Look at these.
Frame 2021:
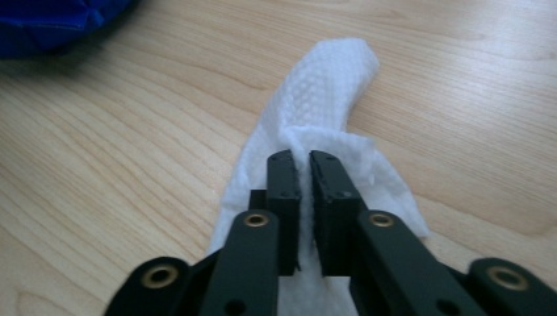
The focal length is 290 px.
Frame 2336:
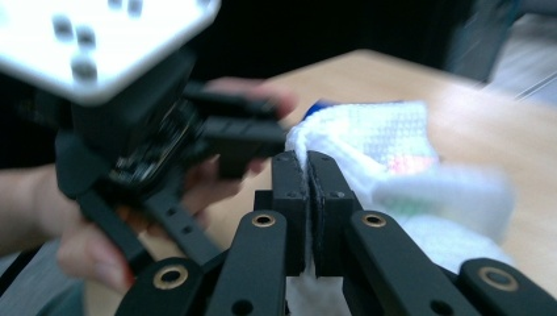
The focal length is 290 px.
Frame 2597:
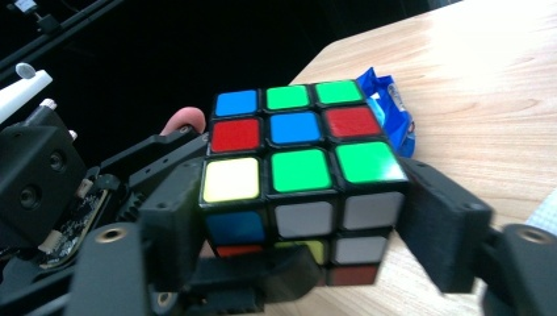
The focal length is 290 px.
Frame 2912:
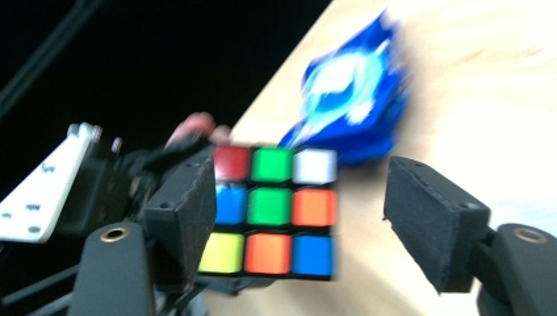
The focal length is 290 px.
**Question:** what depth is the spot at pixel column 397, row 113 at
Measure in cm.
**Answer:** Close to 23.8 cm.

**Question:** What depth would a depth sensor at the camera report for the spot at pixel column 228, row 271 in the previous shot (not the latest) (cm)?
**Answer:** That's 8.7 cm.

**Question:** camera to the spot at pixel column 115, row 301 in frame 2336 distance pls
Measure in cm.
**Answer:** That's 22.6 cm.

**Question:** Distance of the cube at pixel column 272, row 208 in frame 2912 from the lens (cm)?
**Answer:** The depth is 15.4 cm.

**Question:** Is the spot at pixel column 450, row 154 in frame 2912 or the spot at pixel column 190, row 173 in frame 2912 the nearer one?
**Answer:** The spot at pixel column 190, row 173 in frame 2912 is nearer.

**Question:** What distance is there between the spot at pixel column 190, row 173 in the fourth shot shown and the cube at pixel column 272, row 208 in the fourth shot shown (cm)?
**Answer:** Somewhere around 7.8 cm.

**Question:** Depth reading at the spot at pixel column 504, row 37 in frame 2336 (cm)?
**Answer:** Depth: 160.5 cm.

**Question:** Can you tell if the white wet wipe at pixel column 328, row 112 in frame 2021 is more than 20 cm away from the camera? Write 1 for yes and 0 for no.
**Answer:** 0

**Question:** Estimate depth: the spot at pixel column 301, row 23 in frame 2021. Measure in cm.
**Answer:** 17.9 cm or so.

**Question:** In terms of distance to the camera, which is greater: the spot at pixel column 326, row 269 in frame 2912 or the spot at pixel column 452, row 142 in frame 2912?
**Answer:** Farther: the spot at pixel column 452, row 142 in frame 2912

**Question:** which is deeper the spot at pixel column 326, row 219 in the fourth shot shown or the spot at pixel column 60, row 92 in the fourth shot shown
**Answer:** Looks like the spot at pixel column 60, row 92 in the fourth shot shown.

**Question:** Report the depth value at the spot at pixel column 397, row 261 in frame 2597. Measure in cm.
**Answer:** Depth: 19.4 cm.

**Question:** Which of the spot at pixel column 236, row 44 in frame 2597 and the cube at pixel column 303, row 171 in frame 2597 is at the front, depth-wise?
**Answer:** Should be the cube at pixel column 303, row 171 in frame 2597.

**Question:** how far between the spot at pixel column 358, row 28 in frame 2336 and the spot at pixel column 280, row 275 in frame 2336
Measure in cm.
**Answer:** ~155.7 cm

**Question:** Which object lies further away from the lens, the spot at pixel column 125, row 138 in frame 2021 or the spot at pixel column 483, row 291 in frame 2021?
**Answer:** The spot at pixel column 125, row 138 in frame 2021 is further away.

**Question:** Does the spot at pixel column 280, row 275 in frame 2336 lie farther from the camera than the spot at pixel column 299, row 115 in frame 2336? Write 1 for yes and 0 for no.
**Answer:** 0

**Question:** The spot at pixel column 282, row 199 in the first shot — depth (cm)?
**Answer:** About 7.3 cm.

